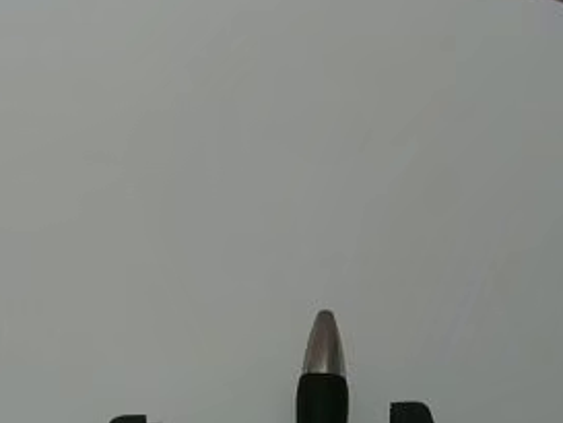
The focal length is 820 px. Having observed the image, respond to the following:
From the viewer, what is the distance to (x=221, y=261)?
8.41 inches

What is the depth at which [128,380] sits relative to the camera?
20.1 cm

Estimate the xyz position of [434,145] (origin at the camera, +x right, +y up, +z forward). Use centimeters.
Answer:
(4.2, 1.8, 22.8)

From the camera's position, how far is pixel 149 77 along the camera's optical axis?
0.235 meters

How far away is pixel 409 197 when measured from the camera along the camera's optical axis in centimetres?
22.2

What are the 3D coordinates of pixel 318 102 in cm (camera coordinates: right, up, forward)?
(1.0, 3.1, 23.2)

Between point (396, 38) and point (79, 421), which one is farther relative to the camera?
point (396, 38)

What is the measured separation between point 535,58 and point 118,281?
0.135 meters

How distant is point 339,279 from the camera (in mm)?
213

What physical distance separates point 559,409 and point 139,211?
118mm

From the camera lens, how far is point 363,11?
245 millimetres

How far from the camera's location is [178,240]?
8.49 inches

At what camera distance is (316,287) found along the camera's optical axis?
21.2 cm

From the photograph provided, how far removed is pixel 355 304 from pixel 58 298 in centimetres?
7.7

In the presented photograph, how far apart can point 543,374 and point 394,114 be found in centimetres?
8.0

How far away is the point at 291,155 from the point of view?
0.739 feet

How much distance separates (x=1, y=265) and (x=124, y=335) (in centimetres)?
3.9

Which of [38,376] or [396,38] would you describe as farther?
[396,38]

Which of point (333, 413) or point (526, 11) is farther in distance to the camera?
point (526, 11)

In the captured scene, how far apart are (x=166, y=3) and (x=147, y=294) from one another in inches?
3.62

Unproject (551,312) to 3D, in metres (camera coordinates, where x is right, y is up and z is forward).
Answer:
(0.069, -0.026, 0.211)
